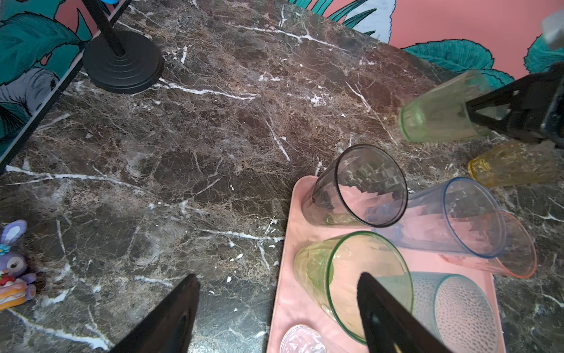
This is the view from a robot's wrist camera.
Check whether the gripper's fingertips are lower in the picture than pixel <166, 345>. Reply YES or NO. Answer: NO.
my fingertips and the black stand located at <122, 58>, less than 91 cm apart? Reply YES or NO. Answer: YES.
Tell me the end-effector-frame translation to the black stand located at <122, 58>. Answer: Left 24.5 cm, then up 9.6 cm, then forward 30.6 cm.
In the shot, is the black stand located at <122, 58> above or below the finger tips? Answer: Above.
